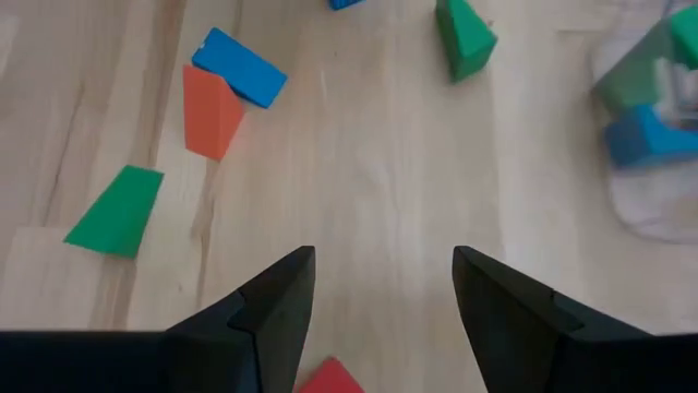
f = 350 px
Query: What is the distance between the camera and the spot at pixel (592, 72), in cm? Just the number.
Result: 23.9
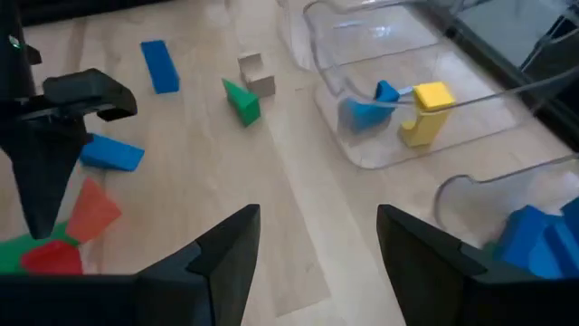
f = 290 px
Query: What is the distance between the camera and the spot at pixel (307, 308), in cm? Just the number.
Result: 23.5
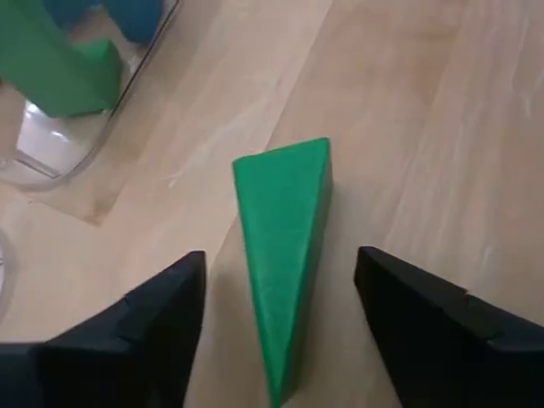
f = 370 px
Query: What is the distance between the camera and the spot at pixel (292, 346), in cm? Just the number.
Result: 8.4
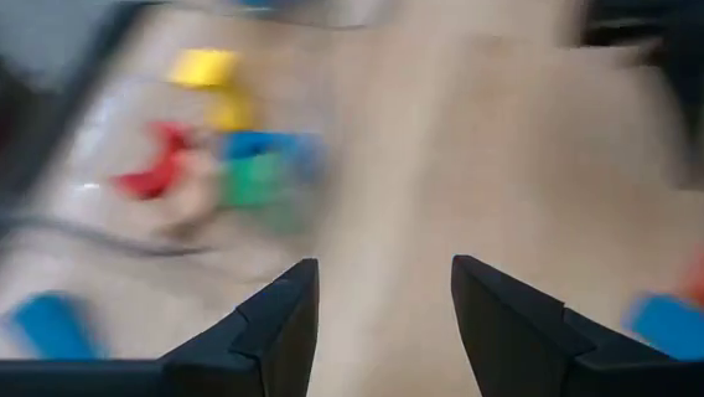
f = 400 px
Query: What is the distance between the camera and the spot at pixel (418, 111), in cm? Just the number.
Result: 32.1
